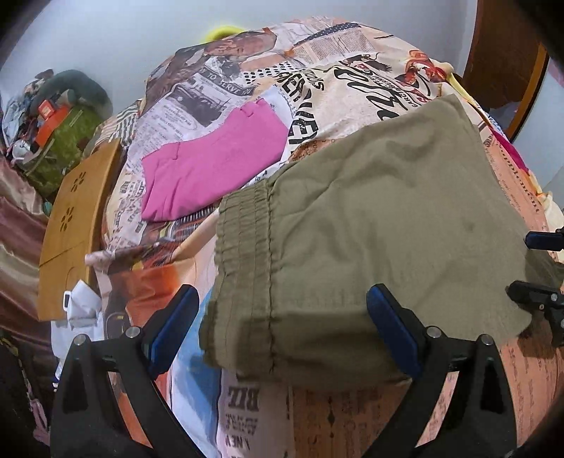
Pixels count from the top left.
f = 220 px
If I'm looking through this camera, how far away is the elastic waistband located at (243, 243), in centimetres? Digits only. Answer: 16.6
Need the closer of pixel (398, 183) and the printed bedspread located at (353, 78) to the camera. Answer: pixel (398, 183)
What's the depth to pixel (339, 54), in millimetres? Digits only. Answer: 386
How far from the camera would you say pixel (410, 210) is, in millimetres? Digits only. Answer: 149
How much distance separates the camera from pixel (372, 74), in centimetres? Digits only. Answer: 30.2
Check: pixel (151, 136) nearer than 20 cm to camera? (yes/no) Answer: No
